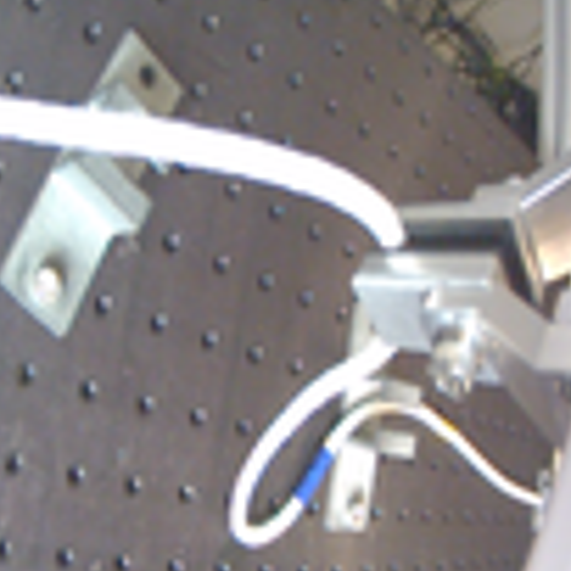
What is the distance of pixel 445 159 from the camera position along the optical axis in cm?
34.6

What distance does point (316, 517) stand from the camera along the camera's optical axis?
0.929 feet

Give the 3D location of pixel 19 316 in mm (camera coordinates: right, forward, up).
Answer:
(-93, 191, -8)

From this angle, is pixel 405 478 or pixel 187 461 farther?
pixel 405 478

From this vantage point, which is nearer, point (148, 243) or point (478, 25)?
point (148, 243)

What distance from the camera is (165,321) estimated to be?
23.1 cm

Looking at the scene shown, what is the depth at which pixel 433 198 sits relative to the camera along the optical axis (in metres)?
0.339

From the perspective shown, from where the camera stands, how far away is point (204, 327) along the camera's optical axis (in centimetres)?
24.1

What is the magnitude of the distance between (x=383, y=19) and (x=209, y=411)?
0.609 feet

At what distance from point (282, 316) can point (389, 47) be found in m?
0.132

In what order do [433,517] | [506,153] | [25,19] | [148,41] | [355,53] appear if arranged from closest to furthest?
[25,19], [148,41], [355,53], [433,517], [506,153]

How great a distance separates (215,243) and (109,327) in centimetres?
5.4

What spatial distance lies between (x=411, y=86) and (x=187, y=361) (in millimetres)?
180

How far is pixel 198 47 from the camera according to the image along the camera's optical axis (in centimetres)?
23.6

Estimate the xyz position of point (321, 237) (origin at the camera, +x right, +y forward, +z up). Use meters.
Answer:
(0.018, 0.283, 0.017)

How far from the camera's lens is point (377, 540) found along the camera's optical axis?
31.4cm

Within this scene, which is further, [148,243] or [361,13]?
[361,13]

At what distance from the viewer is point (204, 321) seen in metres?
0.241

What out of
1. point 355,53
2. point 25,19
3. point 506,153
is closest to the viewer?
point 25,19

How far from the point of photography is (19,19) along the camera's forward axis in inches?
7.40

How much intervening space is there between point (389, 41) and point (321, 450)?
0.169m

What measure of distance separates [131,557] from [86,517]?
24 mm

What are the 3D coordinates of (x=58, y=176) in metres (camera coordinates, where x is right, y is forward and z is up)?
(-0.080, 0.195, 0.029)
